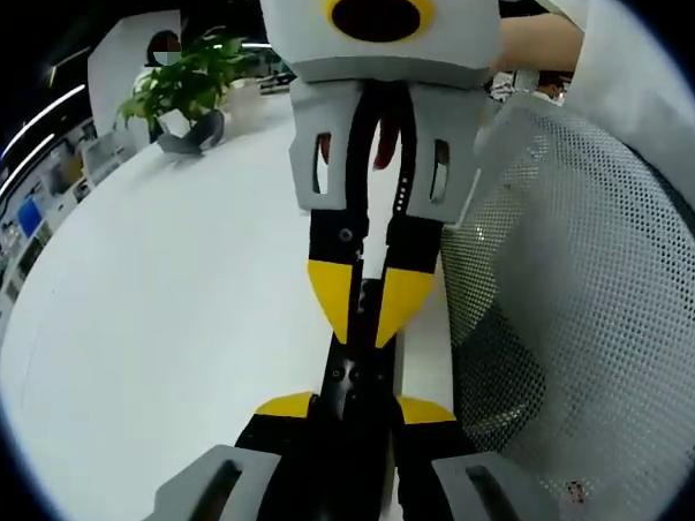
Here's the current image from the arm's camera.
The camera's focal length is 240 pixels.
Prompt: Is the point at (191, 196) further back in the scene than the white table near (186, 324)? (Y/N)
Response: Y

Prompt: From the camera, how far is the point at (196, 194)? Round it.
Response: 12 inches

Prompt: Compute the depth of the point at (388, 370) in camera coordinates. Round it.
Response: 5 inches

Prompt: Next: the point at (271, 371) or the point at (468, 254), which is closer to the camera?
Response: the point at (271, 371)

Prompt: Checking: how far is the point at (297, 182) from my camera right now? Round it.
Response: 4 inches

Prompt: Depth to the point at (193, 437), please. Round it.
Response: 4 inches

Prompt: Taking depth into account, what's the distance between the point at (271, 371) and the point at (297, 182)? Round it.
Response: 4 inches

